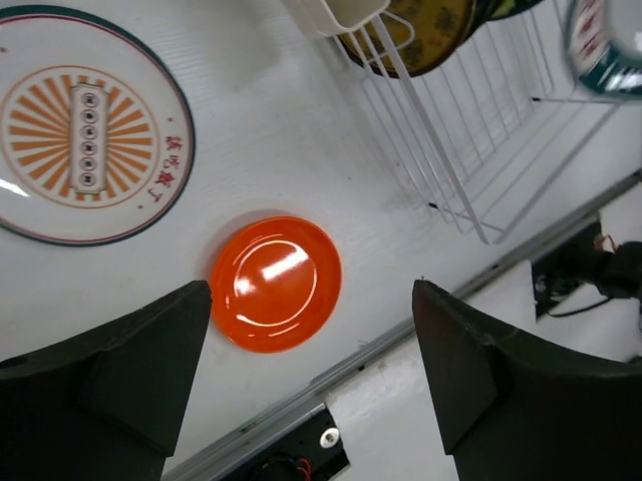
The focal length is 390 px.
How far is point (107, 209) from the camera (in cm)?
33.2
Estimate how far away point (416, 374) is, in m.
0.570
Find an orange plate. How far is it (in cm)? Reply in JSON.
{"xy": [275, 281], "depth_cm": 42.4}
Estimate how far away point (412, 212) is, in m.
0.506
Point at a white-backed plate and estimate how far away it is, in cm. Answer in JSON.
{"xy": [96, 127], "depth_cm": 31.6}
